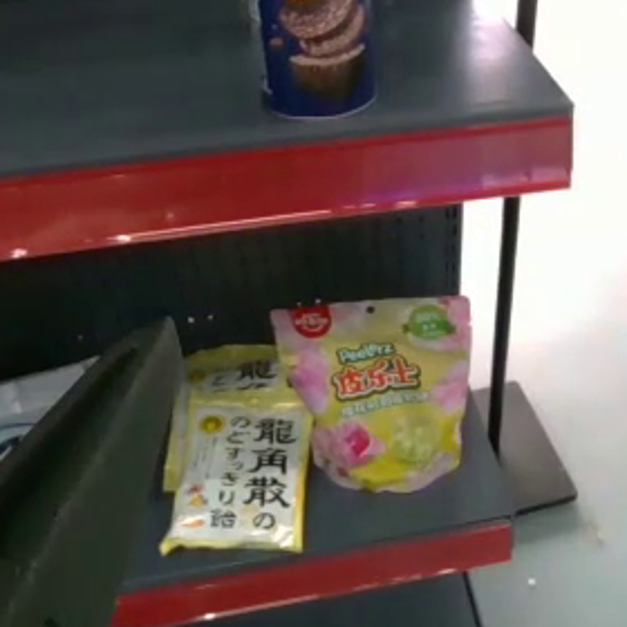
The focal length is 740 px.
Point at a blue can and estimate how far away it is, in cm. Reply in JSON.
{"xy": [310, 7], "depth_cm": 36.1}
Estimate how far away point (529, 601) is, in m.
1.245
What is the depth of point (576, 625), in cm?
121.2
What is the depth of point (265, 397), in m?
0.810
